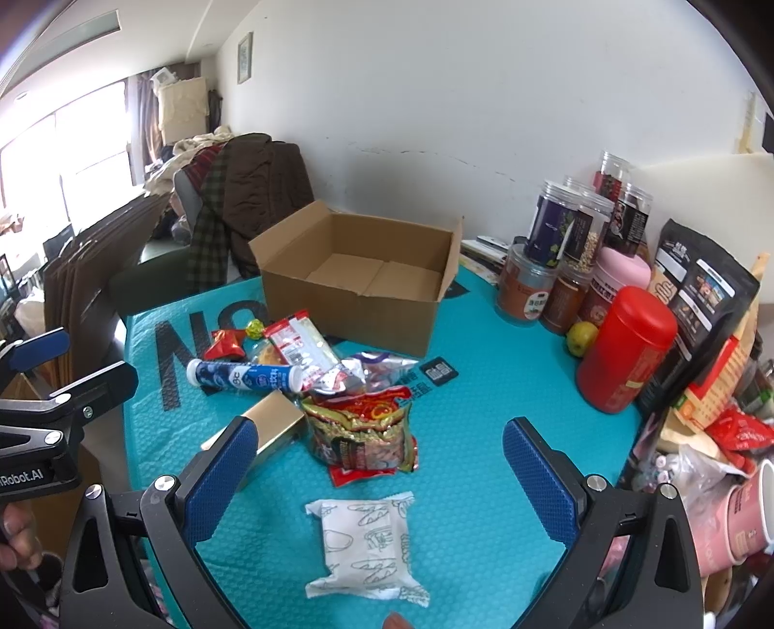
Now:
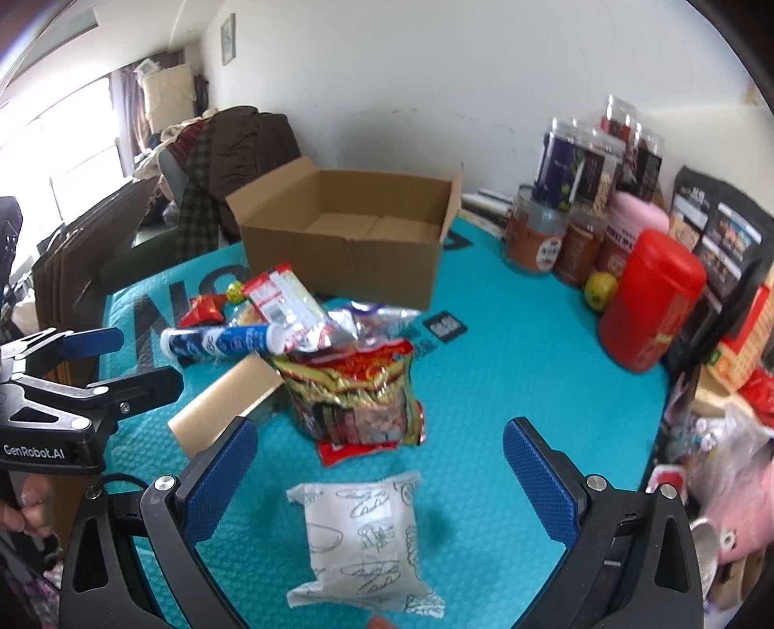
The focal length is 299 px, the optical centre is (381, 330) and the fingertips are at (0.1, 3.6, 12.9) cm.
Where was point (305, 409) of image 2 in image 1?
[325, 441]
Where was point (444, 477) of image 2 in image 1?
[432, 498]
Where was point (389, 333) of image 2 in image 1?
[391, 378]
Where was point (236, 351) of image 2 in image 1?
[260, 387]
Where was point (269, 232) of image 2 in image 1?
[288, 279]
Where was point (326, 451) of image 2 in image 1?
[337, 474]
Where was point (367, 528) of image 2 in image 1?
[372, 533]
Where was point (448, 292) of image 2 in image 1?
[443, 339]
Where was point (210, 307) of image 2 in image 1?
[233, 342]
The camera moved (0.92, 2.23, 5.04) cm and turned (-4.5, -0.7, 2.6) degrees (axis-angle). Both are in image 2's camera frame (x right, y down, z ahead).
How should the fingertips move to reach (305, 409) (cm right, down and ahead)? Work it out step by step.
In image 1: (325, 441)
Lens distortion: small
Without the rotation = (325, 441) rotated by (4.5, 0.7, -2.6) degrees = (335, 417)
Disparity in x = 335 - 305 = 30 px
Pixels from centre = 335 - 381 = -46 px
Depth = (focal length * move right - pixels from centre * move ahead) / disparity = (299 * 0.92 - (-46) * 5.04) / 30 = (275.08 - (-231.84)) / 30 = 506.92 / 30 = 16.9 cm
Right of the camera: about -4.5 cm
Down from the camera: about 4.7 cm
From the fingertips = (right, down, depth) - fingertips = (-4.5, 4.7, 16.9) - (0.1, 3.6, 12.9) = (-4.6, 1.1, 4.0) cm
Between the fingers? no
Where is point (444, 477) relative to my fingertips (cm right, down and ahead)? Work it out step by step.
In image 1: (432, 498)
Lens distortion: too large to triangulate
Estimated depth: about 20.1 cm
Right of the camera: about 4.7 cm
Down from the camera: about 11.0 cm
From the fingertips = (right, down, depth) - fingertips = (4.7, 11.0, 20.1) - (0.1, 3.6, 12.9) = (4.6, 7.4, 7.2) cm
Between the fingers? no
